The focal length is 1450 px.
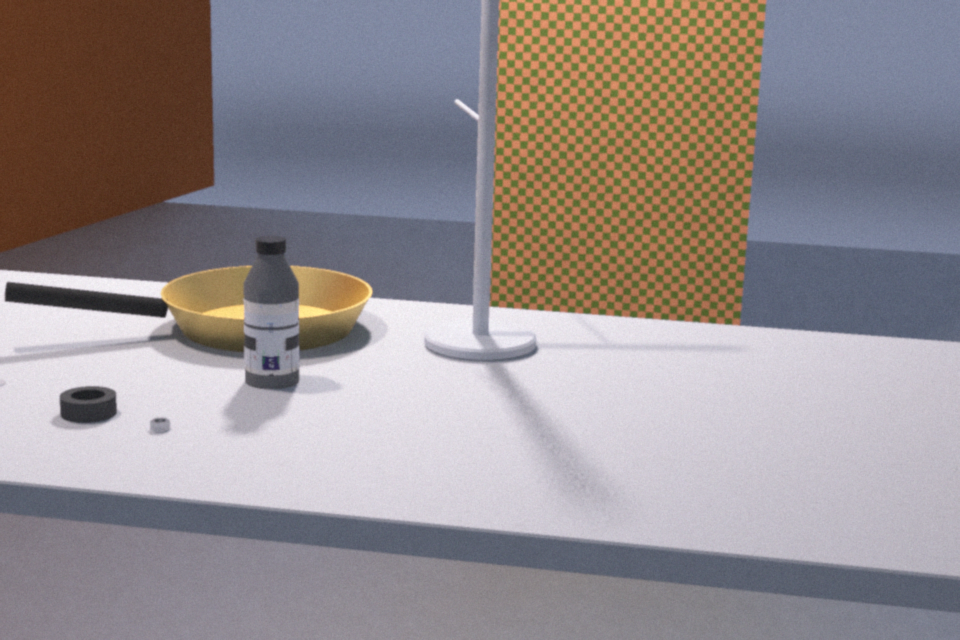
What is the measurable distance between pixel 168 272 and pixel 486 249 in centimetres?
366.6

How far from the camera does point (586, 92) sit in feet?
11.026

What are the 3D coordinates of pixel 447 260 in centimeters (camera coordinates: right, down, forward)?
(-12.1, -22.1, 538.6)

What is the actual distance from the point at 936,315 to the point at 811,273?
0.618m

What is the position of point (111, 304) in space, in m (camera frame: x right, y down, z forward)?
(-0.403, -0.017, 1.588)

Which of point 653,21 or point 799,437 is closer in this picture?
point 799,437

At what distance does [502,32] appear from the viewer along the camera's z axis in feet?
11.017

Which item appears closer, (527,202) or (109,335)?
(109,335)

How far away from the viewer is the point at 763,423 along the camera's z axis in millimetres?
1412

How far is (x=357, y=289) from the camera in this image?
67.53 inches

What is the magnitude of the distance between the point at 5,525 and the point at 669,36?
1.796m

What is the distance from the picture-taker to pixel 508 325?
166.6 cm

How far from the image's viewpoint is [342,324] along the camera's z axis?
5.296ft

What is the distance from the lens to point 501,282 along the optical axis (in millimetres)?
3518

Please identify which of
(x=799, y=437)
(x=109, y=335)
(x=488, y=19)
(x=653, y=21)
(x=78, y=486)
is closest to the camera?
(x=78, y=486)

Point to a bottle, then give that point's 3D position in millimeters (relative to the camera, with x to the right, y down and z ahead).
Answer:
(271, 318), at (-208, -1, 1447)

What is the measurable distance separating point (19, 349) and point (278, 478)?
1.557ft

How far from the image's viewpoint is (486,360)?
1.577 meters
